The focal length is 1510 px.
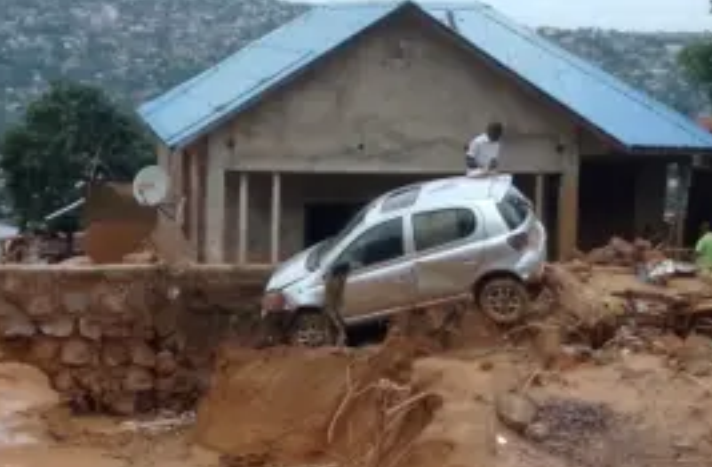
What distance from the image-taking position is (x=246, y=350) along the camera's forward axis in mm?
16891

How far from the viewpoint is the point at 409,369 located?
14.9m

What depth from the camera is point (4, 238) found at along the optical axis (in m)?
36.1

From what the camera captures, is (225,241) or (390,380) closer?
(390,380)

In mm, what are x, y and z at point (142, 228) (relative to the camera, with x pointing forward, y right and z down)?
(29473, -4106, -94)

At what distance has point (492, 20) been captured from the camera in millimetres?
26922

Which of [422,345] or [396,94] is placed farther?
[396,94]

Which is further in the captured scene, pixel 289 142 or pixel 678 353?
pixel 289 142

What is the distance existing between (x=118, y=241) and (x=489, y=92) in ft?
29.4

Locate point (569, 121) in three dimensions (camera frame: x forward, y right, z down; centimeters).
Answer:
(2408, 342, -180)

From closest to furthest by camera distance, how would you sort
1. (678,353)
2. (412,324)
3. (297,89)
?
(678,353), (412,324), (297,89)

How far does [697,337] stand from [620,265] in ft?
17.7

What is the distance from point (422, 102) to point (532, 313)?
28.1ft

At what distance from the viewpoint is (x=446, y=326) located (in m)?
15.6

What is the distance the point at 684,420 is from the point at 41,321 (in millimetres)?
8417

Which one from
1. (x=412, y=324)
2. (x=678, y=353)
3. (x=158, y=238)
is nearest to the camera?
(x=678, y=353)

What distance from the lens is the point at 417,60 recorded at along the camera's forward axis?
931 inches

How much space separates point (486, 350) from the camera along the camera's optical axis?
1478 centimetres

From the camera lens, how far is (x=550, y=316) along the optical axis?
15476mm

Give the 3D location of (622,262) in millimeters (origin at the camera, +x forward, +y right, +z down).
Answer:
(19533, 3486, 383)

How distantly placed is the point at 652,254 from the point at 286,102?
6.52 m

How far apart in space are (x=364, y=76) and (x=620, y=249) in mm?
5610

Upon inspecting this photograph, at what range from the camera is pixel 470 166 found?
60.6 ft
